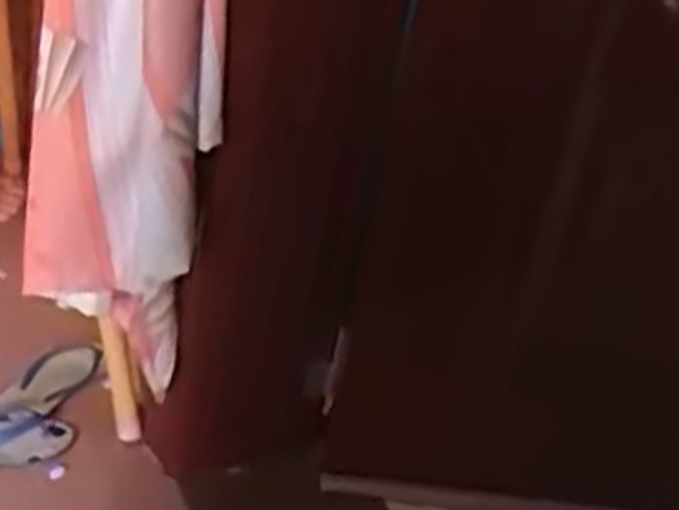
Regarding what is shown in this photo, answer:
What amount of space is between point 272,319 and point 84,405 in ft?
1.028

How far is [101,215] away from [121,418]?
0.466 metres

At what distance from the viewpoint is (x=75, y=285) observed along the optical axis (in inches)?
54.27

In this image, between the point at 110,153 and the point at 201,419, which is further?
the point at 201,419

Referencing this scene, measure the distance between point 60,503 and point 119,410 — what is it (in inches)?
6.42

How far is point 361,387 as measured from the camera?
1.643 metres

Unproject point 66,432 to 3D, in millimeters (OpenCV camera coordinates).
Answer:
(-402, 261, 1644)

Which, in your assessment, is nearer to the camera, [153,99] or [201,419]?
[153,99]

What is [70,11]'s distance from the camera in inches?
48.01

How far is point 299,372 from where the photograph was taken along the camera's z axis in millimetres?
1678

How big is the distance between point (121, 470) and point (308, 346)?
1.084 ft

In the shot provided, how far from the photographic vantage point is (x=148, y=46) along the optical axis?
47.31 inches

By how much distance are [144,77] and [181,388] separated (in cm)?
69.7

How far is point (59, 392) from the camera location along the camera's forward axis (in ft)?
5.667

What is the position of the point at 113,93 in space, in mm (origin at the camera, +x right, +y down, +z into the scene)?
(-244, -174, 1235)

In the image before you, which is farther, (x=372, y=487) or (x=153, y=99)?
(x=372, y=487)

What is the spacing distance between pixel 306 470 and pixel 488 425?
0.278 meters

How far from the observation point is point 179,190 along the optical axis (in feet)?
4.211

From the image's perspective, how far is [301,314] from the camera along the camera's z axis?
66.91 inches

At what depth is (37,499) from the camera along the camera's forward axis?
5.484ft

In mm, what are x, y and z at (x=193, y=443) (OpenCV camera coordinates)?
(-230, 298, 1783)
